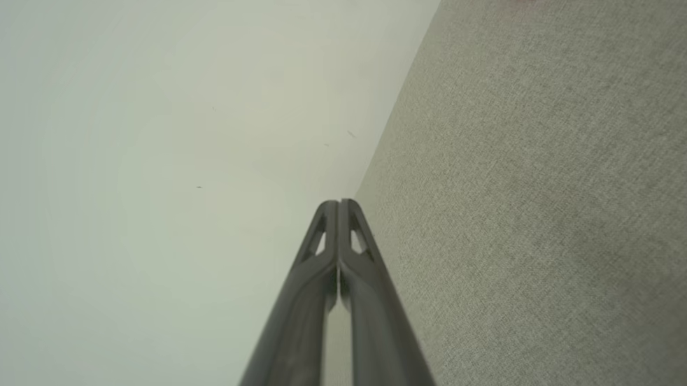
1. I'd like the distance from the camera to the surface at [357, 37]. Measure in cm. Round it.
The surface at [357, 37] sits about 55 cm away.
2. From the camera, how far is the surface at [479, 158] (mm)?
Around 241 mm.
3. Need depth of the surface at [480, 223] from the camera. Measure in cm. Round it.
Maybe 22 cm.
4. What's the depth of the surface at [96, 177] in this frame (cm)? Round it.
Close to 58 cm.
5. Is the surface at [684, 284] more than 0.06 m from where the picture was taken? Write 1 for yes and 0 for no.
1
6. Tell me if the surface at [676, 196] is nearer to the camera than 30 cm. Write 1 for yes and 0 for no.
1
